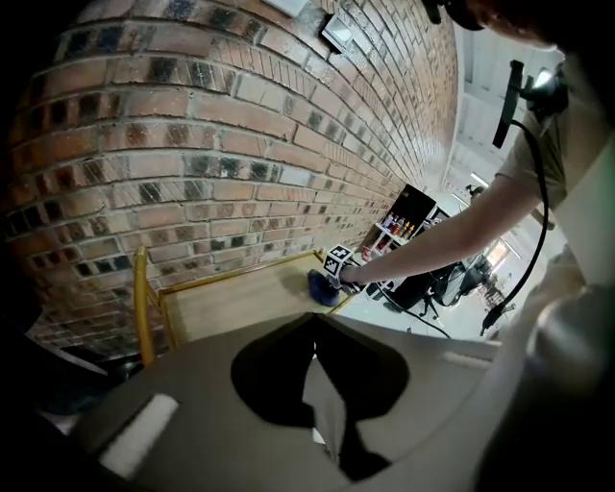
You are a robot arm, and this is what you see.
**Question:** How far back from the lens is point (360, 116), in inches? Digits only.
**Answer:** 16.0

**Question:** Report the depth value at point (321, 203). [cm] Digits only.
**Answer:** 62.4

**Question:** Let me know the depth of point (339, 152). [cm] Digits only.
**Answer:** 47.8

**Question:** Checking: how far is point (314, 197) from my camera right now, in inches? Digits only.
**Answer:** 22.4

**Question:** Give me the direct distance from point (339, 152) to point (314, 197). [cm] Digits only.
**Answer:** 19.7

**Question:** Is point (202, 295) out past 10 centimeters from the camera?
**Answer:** Yes.

